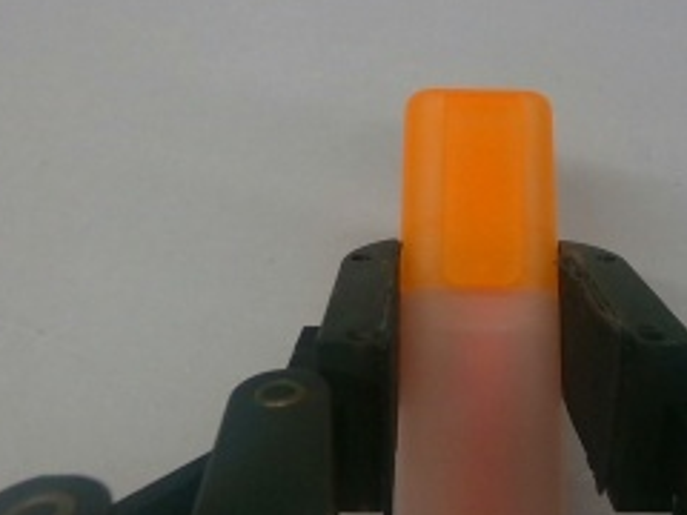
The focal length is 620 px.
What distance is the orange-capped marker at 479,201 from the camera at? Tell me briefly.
Estimated at 9.5 cm.
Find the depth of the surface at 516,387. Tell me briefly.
8.7 cm from the camera.
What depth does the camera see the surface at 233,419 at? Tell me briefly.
Its depth is about 6.8 cm.
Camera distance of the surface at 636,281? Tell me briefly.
8.4 cm.
